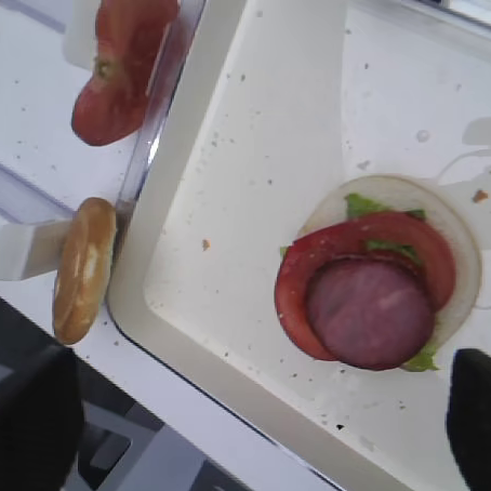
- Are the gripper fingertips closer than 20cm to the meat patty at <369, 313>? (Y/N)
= Y
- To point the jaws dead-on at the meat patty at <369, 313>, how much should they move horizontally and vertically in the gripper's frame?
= right by 4.9cm, down by 4.7cm
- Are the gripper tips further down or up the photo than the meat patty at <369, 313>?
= down
